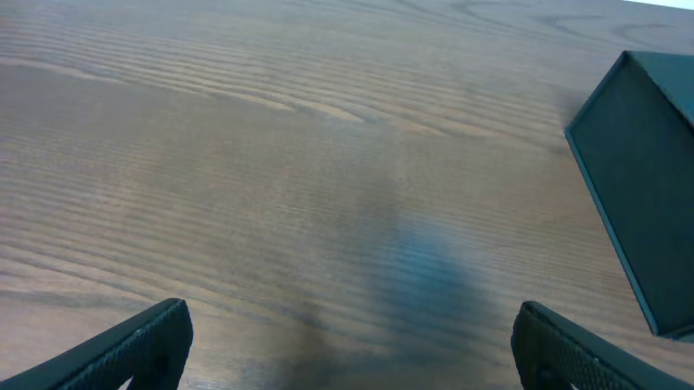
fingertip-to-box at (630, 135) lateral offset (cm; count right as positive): +20
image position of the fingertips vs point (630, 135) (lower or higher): lower
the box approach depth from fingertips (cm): 17
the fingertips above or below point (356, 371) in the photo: above
